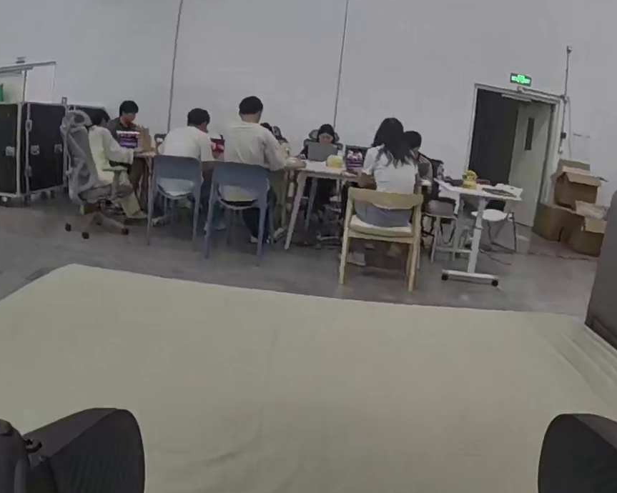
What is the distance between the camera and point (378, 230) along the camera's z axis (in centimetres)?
292.3

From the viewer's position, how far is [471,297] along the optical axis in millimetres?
2898

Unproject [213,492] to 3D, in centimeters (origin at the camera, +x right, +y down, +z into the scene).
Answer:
(-15.8, 39.3, 56.8)

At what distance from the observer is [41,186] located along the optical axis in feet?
15.489

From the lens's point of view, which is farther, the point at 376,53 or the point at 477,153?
the point at 477,153

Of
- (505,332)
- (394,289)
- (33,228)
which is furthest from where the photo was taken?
(33,228)

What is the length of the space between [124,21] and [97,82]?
1.114 metres

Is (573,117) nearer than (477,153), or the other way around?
(573,117)

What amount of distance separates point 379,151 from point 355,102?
3.174 metres

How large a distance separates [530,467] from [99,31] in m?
7.591

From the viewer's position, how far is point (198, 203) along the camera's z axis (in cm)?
345.2

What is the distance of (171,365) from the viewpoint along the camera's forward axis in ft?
3.000

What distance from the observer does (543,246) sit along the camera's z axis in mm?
4966

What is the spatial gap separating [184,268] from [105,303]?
1.850m

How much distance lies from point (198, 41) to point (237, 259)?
162.13 inches

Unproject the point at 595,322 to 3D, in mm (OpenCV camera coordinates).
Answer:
(1028, 290, 1214)

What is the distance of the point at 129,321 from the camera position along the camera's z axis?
1.096 m

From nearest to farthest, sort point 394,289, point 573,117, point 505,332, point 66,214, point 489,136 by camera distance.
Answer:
point 505,332 → point 394,289 → point 66,214 → point 573,117 → point 489,136

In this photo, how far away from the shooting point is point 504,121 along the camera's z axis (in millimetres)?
6382

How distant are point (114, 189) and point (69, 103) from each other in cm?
386.7

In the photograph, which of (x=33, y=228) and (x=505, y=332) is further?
(x=33, y=228)

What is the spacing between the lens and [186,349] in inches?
39.21

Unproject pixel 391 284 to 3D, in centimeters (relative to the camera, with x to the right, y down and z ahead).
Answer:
(63.6, 29.8, 308.4)
